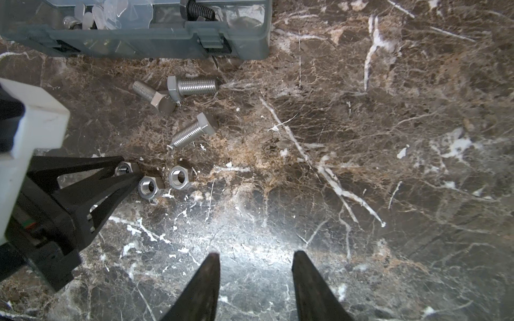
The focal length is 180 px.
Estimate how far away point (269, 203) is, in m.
0.194
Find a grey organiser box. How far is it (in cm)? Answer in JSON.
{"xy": [236, 36], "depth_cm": 15.6}
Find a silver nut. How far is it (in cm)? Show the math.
Pixel: (150, 187)
Edges: (138, 185), (164, 189)
Size in the image = sqrt((164 - 138)^2 + (189 - 185)^2) = 26 px
Physical size: about 2.9 cm
Depth = focal length * physical size / size in the image = 180 * 2.9 / 26 = 20.1 cm
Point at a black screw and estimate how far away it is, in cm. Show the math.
Pixel: (193, 10)
Edges: (180, 10), (213, 10)
Size in the image = 213 - 180 = 33 px
Physical size: about 3.6 cm
Depth = focal length * physical size / size in the image = 180 * 3.6 / 33 = 19.6 cm
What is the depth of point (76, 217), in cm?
14.3
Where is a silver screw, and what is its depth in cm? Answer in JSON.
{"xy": [206, 125], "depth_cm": 18.2}
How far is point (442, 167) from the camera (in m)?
0.170
